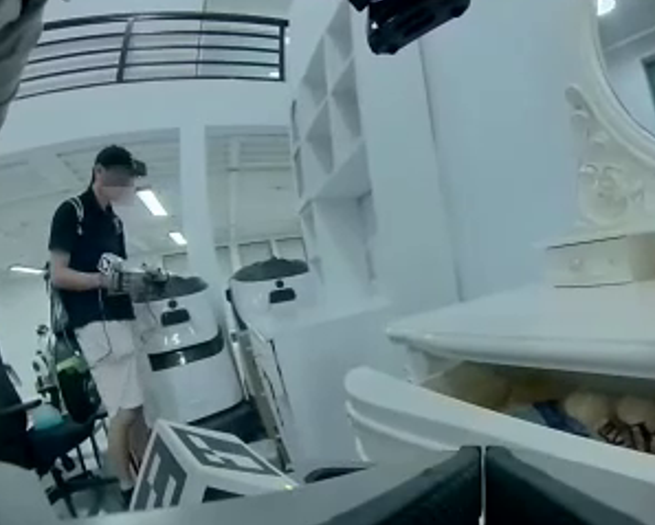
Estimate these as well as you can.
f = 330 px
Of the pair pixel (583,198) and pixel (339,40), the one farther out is pixel (339,40).
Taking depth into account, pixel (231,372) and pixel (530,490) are 239 centimetres apart.
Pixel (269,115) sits 318 centimetres from the camera.
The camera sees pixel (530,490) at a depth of 6 centimetres.
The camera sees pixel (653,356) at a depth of 15 centimetres.
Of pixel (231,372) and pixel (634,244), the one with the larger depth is pixel (231,372).
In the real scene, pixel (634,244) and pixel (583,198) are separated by 20 centimetres, point to point.
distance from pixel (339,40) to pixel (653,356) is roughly 153 centimetres
